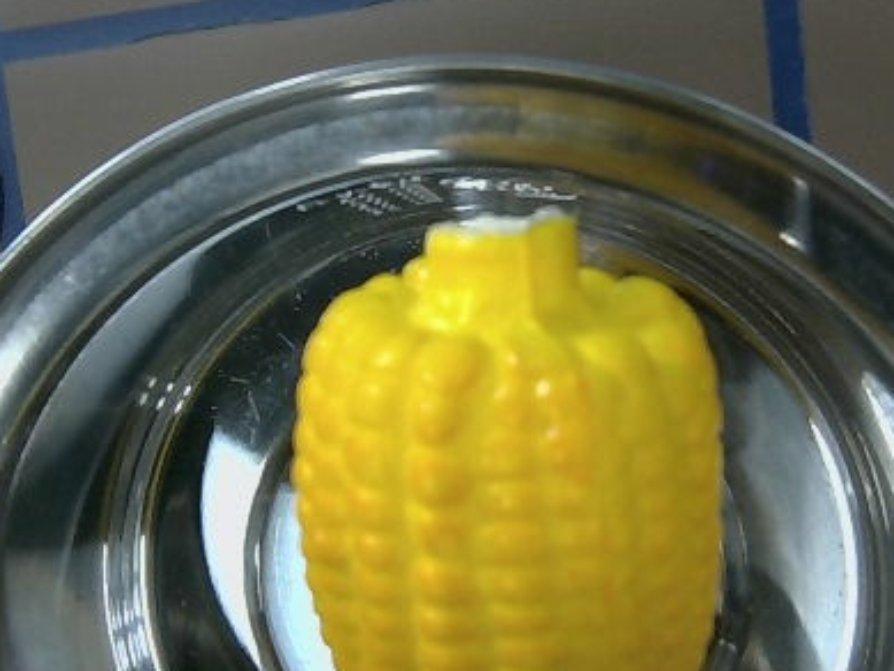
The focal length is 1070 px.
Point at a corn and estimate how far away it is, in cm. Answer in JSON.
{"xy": [509, 453], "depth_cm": 12.0}
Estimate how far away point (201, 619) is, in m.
0.290
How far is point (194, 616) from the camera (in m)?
0.290
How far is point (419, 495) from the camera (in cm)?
12.2
